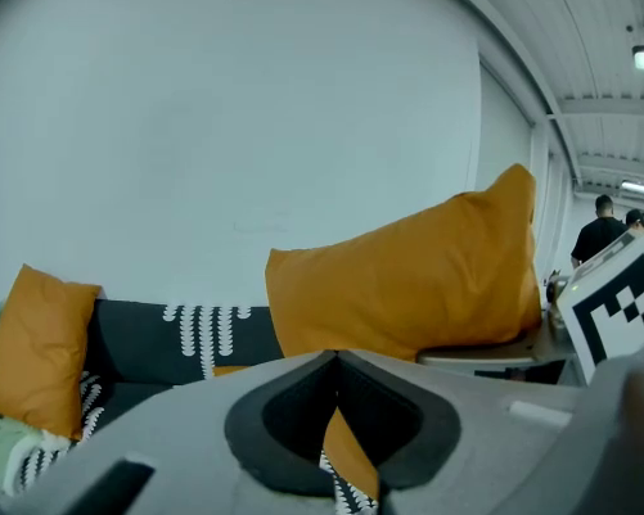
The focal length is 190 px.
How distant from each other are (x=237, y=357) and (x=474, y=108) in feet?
5.793

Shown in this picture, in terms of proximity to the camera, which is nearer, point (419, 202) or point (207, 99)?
point (207, 99)

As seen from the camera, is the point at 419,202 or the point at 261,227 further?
the point at 419,202

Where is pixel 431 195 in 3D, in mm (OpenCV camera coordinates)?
(533, -306, 845)

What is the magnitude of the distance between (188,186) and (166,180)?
7.9 centimetres

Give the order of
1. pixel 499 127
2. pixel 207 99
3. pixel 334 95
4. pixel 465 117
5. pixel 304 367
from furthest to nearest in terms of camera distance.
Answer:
1. pixel 499 127
2. pixel 465 117
3. pixel 334 95
4. pixel 207 99
5. pixel 304 367

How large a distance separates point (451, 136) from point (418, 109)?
26.1cm

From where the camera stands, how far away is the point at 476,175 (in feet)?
3.018

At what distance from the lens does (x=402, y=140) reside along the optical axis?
0.722 m

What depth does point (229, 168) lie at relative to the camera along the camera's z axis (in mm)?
570

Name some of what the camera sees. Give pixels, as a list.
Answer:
- pillow [413,272]

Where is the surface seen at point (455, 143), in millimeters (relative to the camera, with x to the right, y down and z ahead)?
(706, -619, 813)

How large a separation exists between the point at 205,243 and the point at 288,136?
457 mm

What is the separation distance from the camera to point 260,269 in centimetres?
68.7

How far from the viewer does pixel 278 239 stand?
2.232ft

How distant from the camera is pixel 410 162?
76.1 centimetres

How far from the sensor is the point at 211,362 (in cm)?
59.1

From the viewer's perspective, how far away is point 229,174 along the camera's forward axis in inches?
22.63
